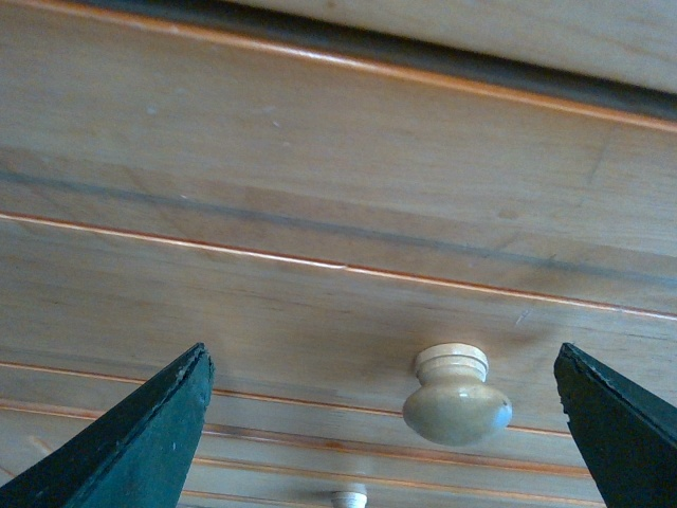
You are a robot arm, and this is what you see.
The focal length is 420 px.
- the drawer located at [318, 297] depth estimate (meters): 0.094
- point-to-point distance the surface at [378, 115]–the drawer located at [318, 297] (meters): 0.045
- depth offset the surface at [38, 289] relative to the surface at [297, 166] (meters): 0.028
